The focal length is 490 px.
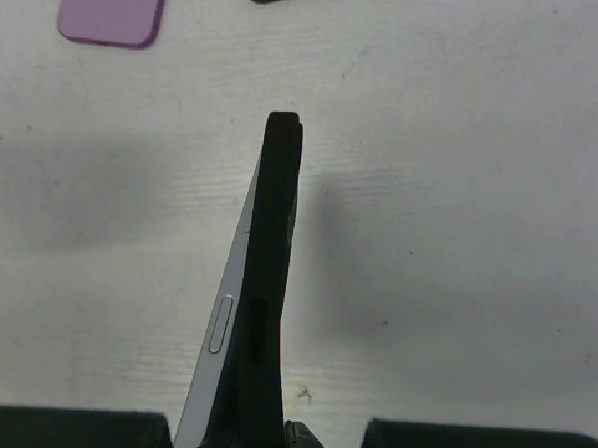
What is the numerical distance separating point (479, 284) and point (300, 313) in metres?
0.100

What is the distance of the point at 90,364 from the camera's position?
1.036 ft

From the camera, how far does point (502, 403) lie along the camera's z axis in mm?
287

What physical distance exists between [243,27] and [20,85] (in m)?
0.143

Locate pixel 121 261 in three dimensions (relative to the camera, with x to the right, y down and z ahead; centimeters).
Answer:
(-11.0, 2.3, 29.8)

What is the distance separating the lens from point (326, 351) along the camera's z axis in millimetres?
293

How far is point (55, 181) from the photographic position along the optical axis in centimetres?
29.2

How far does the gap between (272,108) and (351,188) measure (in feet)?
0.201

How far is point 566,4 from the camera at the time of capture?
0.240 metres

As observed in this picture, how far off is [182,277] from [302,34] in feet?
0.515

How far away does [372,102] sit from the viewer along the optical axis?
26.0cm

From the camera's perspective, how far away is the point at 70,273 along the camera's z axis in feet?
0.998

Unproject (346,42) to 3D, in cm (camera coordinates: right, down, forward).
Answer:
(2.5, -9.6, 25.5)

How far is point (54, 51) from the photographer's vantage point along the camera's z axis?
0.901ft

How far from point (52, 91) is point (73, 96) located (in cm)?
1.4

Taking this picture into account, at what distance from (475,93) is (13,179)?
27.7 cm

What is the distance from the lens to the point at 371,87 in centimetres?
25.9

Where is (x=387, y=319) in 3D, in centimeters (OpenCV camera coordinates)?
(4.9, 5.4, 28.5)
